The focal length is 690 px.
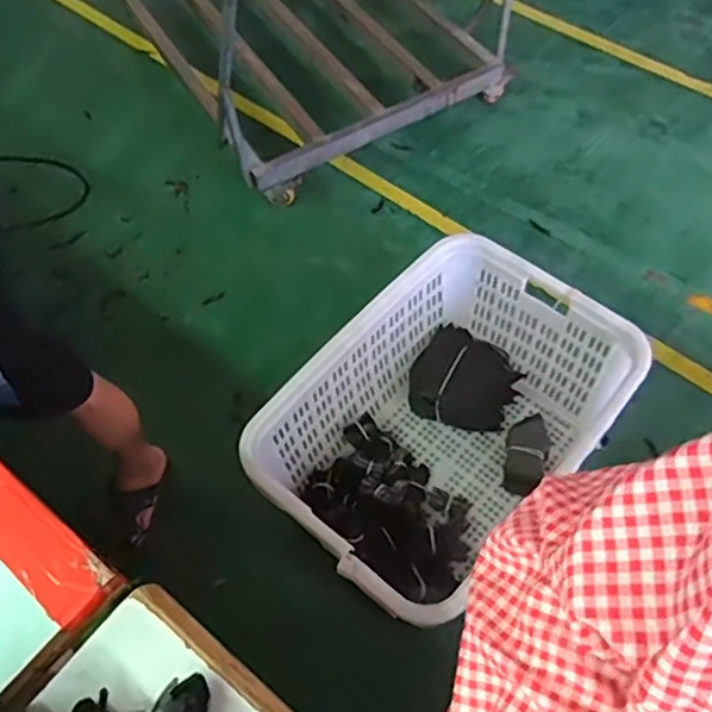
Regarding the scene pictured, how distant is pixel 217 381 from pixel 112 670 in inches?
39.27

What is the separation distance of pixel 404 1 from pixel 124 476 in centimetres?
167.3

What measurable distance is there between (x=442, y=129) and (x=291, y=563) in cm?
129.6

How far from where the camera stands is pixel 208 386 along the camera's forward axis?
5.054 ft

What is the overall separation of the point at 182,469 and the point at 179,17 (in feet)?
5.246

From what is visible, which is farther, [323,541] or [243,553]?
[243,553]

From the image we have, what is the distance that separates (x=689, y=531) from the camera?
27.8 cm

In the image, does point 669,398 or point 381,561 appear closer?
point 381,561

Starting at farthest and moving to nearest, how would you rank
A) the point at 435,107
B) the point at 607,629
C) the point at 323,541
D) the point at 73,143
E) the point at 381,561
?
the point at 73,143, the point at 435,107, the point at 381,561, the point at 323,541, the point at 607,629

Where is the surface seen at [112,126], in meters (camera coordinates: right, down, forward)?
(-0.736, -0.693, 2.084)

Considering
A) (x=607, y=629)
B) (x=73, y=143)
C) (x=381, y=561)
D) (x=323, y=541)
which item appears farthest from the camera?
(x=73, y=143)

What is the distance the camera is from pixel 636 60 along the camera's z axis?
6.880 feet

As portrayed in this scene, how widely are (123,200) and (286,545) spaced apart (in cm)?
108.9

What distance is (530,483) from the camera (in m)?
1.381

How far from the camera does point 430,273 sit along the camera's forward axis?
1.394m

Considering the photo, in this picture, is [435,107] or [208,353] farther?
[435,107]

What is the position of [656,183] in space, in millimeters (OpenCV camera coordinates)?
(794, -454, 1819)

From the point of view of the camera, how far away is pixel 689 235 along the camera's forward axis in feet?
5.678

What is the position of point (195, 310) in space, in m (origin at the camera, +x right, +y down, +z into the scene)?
(-0.389, -0.111, 1.672)

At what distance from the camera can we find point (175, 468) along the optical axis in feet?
4.930

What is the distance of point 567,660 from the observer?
33.4 cm

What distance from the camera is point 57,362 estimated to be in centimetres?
108.4

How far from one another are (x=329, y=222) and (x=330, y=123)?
467mm
